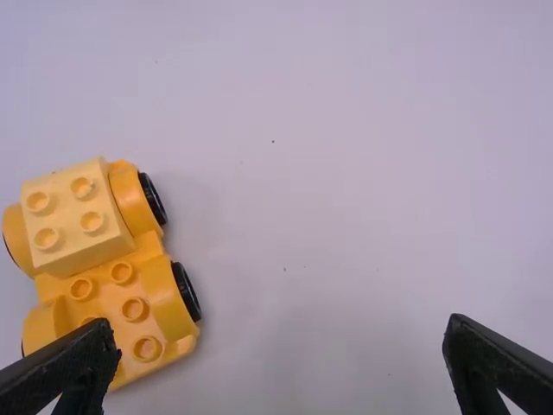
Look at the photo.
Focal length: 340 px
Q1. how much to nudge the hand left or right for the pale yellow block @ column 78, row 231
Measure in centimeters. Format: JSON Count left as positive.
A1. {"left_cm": 7.6}

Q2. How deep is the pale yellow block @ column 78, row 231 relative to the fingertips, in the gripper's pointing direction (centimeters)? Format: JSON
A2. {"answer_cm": 4.0}

